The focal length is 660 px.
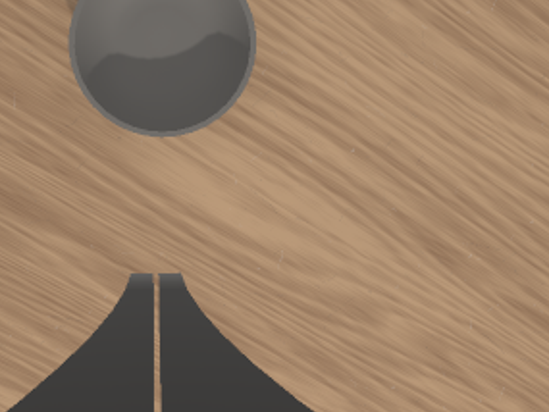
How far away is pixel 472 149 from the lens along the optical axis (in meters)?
0.39

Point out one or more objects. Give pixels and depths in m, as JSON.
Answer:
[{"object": "bowl", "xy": [162, 43], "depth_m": 0.334}]

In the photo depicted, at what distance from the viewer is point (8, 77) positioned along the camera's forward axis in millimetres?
333

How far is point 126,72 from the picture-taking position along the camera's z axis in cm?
33.7

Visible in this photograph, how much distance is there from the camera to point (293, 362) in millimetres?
435

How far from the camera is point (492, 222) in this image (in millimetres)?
411

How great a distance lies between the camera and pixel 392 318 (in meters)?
0.43

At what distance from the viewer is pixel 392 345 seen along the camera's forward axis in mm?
439

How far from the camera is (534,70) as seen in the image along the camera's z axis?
0.38 metres
